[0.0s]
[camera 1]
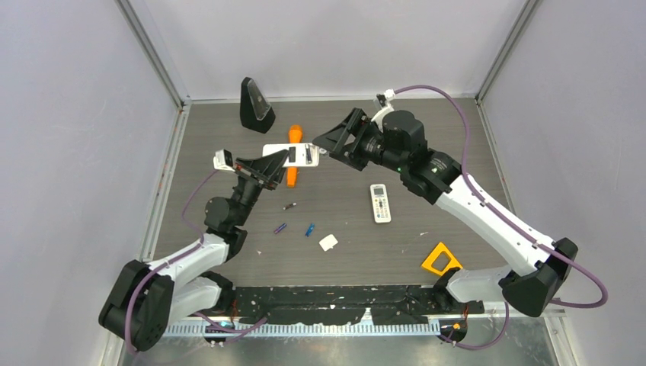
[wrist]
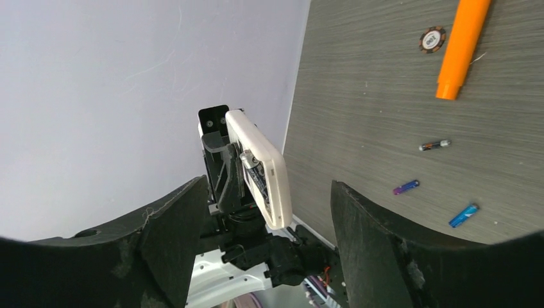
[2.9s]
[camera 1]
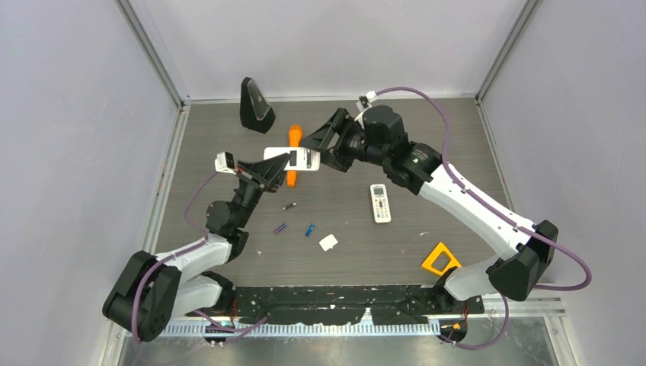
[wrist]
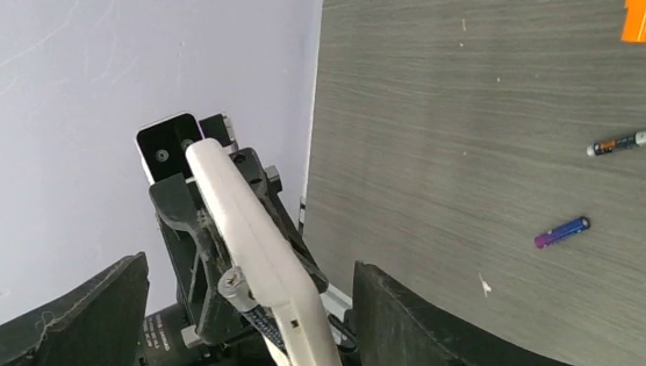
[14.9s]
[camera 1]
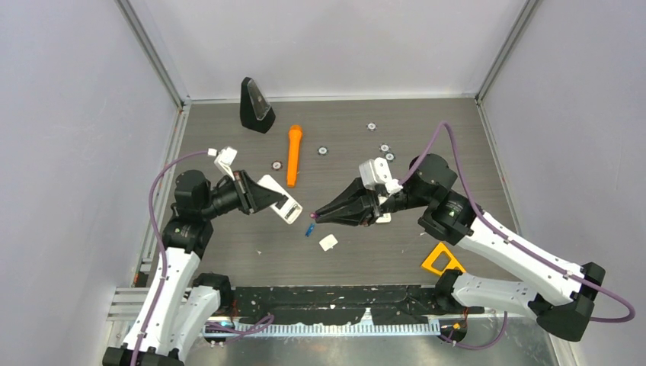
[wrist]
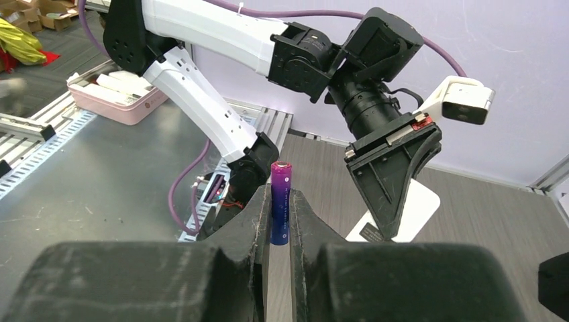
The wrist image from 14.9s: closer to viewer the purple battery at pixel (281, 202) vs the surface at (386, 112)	purple battery at pixel (281, 202)
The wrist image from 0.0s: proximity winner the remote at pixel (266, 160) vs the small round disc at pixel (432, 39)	remote
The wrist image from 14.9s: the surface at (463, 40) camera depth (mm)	604
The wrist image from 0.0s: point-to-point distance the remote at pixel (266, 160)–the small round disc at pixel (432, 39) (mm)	403
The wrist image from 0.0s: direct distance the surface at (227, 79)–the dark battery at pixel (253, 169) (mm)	593
